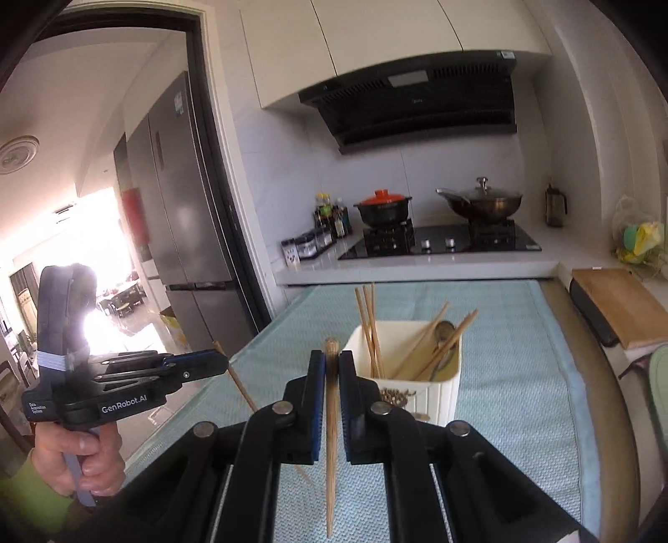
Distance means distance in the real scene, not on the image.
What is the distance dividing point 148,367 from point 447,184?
4.244 ft

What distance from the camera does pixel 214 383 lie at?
0.53 meters

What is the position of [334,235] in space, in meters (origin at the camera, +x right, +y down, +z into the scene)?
(0.023, -0.273, 1.297)

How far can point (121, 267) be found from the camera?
3.64m

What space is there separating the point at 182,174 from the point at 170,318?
3.814ft

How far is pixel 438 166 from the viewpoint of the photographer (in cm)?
105.8

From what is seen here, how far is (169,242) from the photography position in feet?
3.99

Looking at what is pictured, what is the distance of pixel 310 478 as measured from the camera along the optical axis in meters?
0.29

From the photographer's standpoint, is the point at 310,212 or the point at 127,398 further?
the point at 310,212

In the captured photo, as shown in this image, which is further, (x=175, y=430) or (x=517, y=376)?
(x=175, y=430)

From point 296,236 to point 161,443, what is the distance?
98.2 centimetres

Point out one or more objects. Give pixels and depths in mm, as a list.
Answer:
- fridge [180,188]: 983 mm
- metal spoon [443,334]: 341 mm
- cream utensil holder [422,393]: 265 mm
- light-blue mat [521,355]: 376 mm

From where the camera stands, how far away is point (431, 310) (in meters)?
0.61

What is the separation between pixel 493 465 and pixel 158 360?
0.766 feet

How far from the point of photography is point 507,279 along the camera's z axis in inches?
24.62

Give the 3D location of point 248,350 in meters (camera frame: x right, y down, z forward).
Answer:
(-0.214, 0.160, 0.635)

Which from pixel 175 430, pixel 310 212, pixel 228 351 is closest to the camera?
pixel 175 430

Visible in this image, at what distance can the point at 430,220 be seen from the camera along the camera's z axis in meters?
1.20
